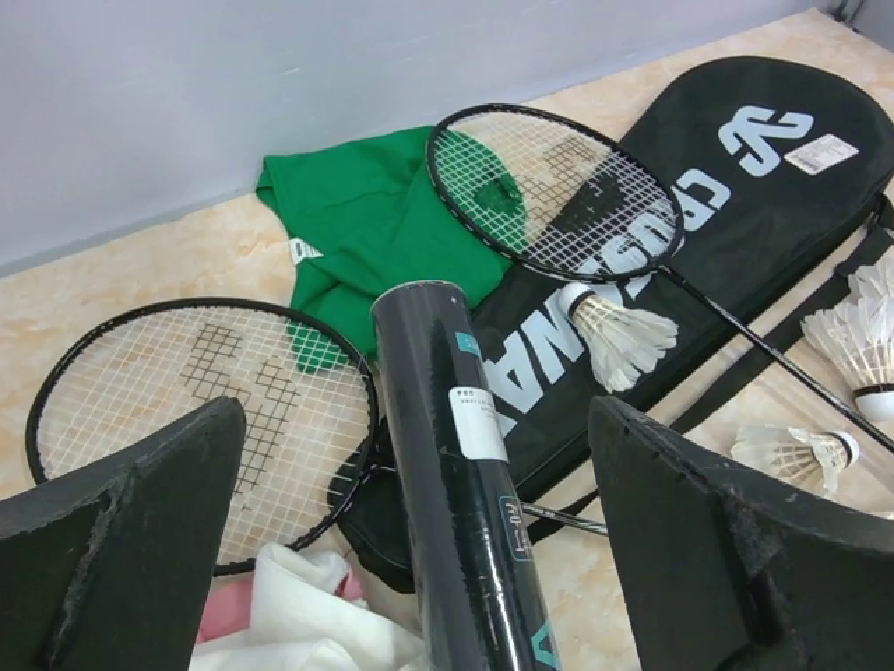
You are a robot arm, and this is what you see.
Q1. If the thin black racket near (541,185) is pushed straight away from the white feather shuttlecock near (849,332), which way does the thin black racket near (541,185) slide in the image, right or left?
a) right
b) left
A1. b

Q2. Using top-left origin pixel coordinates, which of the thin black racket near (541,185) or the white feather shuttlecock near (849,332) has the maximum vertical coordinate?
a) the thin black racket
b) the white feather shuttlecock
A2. b

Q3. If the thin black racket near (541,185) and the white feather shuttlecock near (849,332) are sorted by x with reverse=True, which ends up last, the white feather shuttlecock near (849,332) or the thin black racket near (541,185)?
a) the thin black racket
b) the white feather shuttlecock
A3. a

